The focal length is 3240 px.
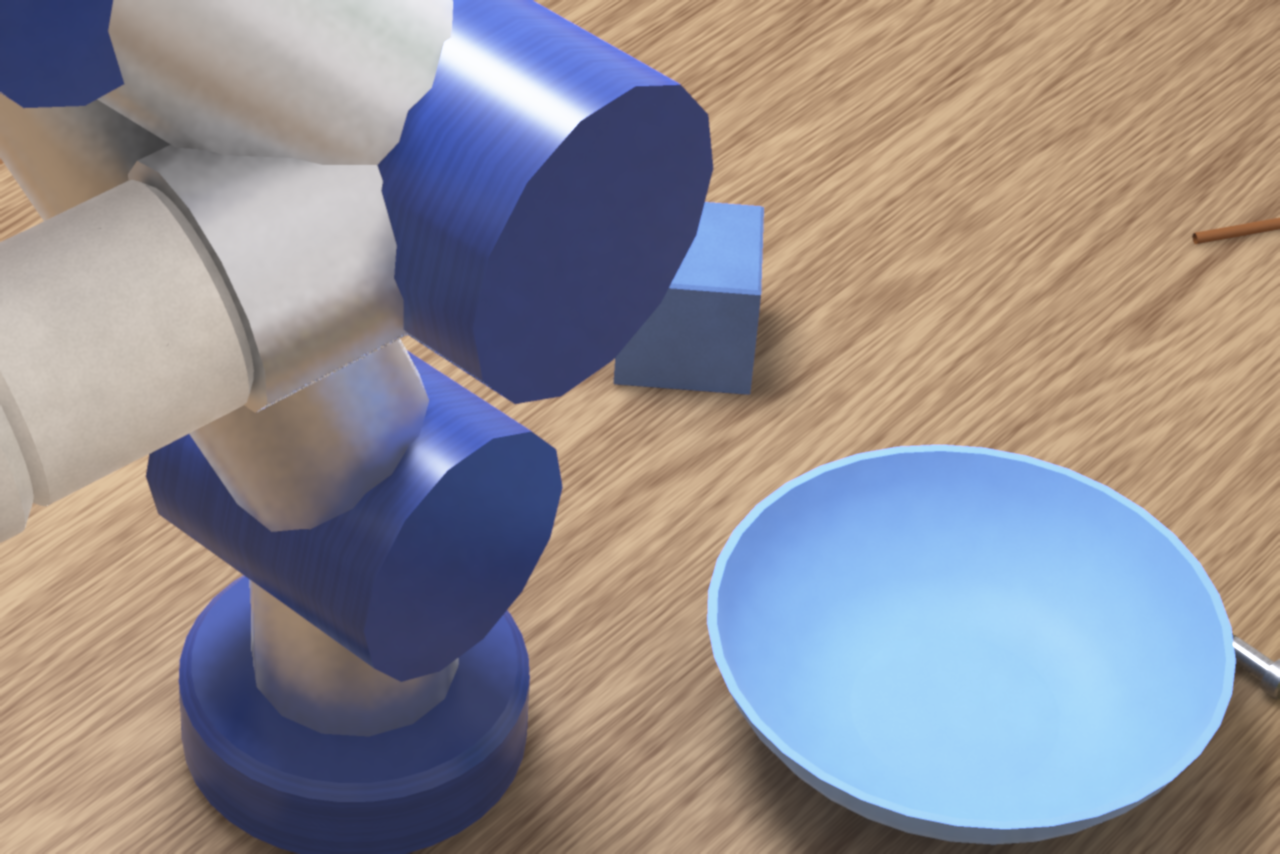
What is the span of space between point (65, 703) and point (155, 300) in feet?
1.156

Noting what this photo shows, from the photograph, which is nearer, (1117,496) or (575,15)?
(1117,496)

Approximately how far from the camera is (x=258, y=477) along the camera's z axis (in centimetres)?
89.3

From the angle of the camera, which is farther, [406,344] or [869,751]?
[406,344]

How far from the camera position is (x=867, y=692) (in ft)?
3.464

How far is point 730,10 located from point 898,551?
1.096 ft

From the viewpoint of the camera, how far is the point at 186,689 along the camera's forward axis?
100.0 cm

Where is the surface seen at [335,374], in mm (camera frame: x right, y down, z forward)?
(-81, -14, 862)

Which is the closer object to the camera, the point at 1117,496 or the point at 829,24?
the point at 1117,496

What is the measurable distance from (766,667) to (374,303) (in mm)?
341

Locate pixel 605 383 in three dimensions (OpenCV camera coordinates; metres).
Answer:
(-0.012, -0.016, 1.165)

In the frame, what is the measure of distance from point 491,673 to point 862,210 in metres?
0.315

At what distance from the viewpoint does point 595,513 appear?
111.6cm

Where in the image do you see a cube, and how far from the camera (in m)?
(705, 311), 1.138 m

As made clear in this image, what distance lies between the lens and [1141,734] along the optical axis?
1.036 meters

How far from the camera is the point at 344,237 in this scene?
727 millimetres

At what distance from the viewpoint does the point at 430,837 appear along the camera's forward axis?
99.5cm

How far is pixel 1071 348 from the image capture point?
119.5 cm
